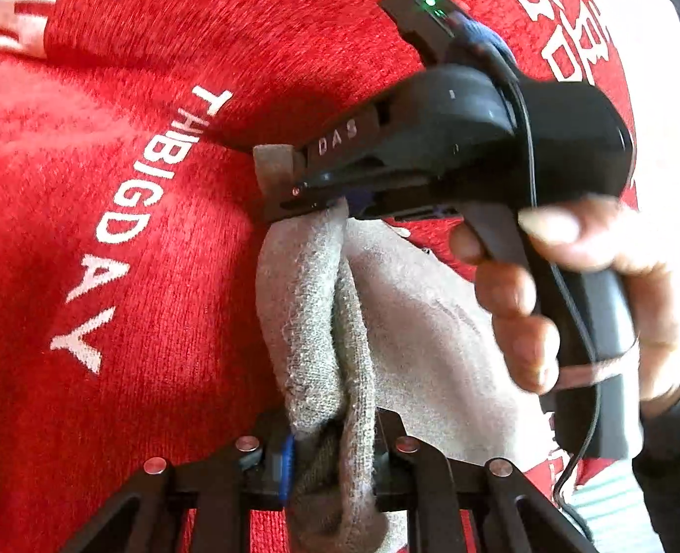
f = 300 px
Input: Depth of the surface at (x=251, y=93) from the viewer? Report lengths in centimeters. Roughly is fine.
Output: 21 cm
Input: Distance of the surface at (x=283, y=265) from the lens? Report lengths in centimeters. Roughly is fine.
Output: 13 cm
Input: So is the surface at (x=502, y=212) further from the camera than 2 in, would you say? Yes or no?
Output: yes
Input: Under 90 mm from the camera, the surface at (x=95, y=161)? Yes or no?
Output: no
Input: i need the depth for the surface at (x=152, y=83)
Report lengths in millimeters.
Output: 183 mm
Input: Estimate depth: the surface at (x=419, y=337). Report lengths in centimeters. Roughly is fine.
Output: 22 cm
